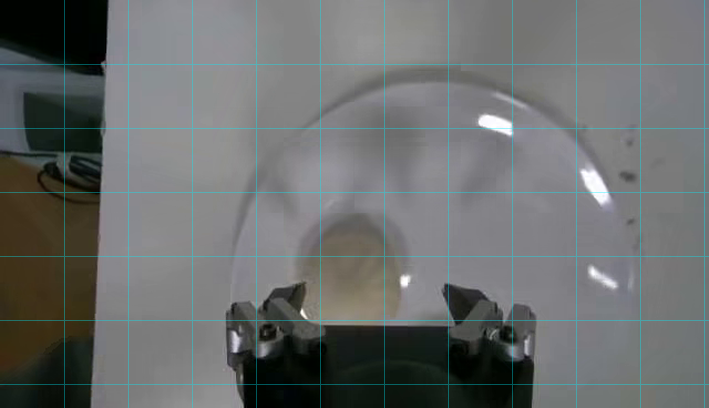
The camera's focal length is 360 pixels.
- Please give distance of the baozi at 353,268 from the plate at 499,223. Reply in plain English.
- A straight line from the baozi at 353,268 to the plate at 499,223 would be 0.127m long.
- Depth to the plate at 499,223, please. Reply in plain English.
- The plate at 499,223 sits 0.303m from the camera.
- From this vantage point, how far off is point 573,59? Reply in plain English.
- Seen from the camera, point 573,59 lies at a depth of 0.308m.
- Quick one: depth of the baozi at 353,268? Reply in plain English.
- The scene depth at the baozi at 353,268 is 0.298m.
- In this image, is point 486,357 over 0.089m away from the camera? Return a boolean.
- True
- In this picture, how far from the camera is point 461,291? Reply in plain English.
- From where the picture was taken, point 461,291 is about 0.205m away.
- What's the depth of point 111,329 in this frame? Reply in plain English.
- Point 111,329 has a depth from the camera of 0.289m.
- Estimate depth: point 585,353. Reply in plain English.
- From where the picture was taken, point 585,353 is about 0.308m away.
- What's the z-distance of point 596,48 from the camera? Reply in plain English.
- Point 596,48 lies at roughly 0.309m from the camera.
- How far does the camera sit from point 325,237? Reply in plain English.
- The camera is separated from point 325,237 by 0.295m.
